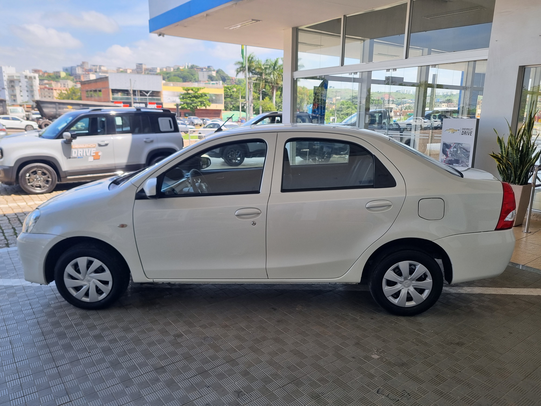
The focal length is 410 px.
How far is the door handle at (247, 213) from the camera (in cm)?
310.3
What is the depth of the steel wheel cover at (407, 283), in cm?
324.0
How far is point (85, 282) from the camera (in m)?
3.231
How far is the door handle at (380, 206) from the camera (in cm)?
308.6
